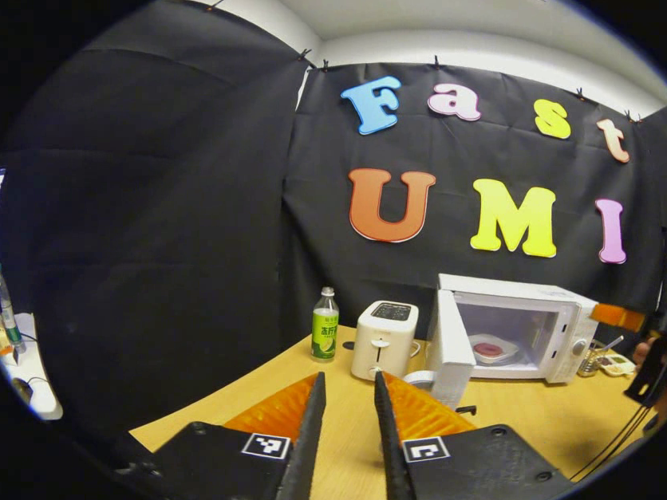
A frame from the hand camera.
Q1. Find the distance between point (x=337, y=352) and point (x=166, y=269). In mm, please.
A1. 564 mm

Q2. What's the distance from my viewpoint to point (x=392, y=424), in mm?
A2. 77 mm

Q3. How far is point (x=143, y=286) from where the picture was taken, in mm?
A3. 578 mm

Q4. Which one is more in the foreground, point (x=166, y=269) or point (x=333, y=269)?
A4. point (x=166, y=269)

Q5. Point (x=337, y=352) — depth, in mm?
A5. 623 mm

Q6. Say the depth of point (x=270, y=354). In mm, please.
A6. 963 mm

Q7. What's the distance to point (x=333, y=258) from the camera position, in mm?
A7. 929 mm

Q8. How far is point (x=143, y=286) to point (x=333, y=258), in mm?
A8. 660 mm

